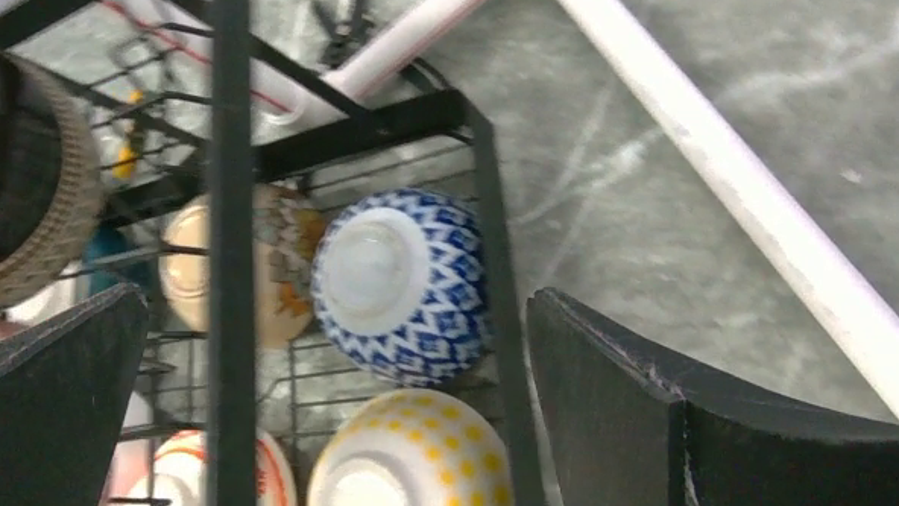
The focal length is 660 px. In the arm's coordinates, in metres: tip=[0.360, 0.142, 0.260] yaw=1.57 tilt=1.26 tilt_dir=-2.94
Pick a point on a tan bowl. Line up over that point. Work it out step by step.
Tan bowl: pixel (289, 221)
Going straight down, the gripper lands at: (602, 384)
Offset right in the image ~ -0.162 m
Offset up in the image ~ 0.101 m
Image right, in the arm's axes = (cos(yaw), sin(yaw)) = (cos(1.57), sin(1.57)) = (0.001, 1.000)
Image up, in the arm's axes = (-sin(yaw), cos(yaw)) = (-1.000, 0.001)
Move = offset right * image right + offset up * image up = -0.162 * (0.001, 1.000) + 0.101 * (-1.000, 0.001) = (-0.101, -0.162) m
Goal = tip + move = (0.360, 0.142) + (-0.101, -0.162) = (0.259, -0.020) m
Distance to move = sqrt((-0.101)**2 + (-0.162)**2) = 0.191 m
Already lined up (within 0.02 m)? 0.191 >= 0.02, so no
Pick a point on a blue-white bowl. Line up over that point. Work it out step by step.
Blue-white bowl: pixel (400, 300)
Going straight down, the gripper lands at: (602, 384)
Offset right in the image ~ -0.077 m
Offset up in the image ~ 0.039 m
Image right, in the arm's axes = (cos(yaw), sin(yaw)) = (cos(1.57), sin(1.57)) = (0.001, 1.000)
Image up, in the arm's axes = (-sin(yaw), cos(yaw)) = (-1.000, 0.001)
Move = offset right * image right + offset up * image up = -0.077 * (0.001, 1.000) + 0.039 * (-1.000, 0.001) = (-0.039, -0.077) m
Goal = tip + move = (0.360, 0.142) + (-0.039, -0.077) = (0.321, 0.065) m
Distance to move = sqrt((-0.039)**2 + (-0.077)**2) = 0.086 m
Already lined up (within 0.02 m)? 0.086 >= 0.02, so no
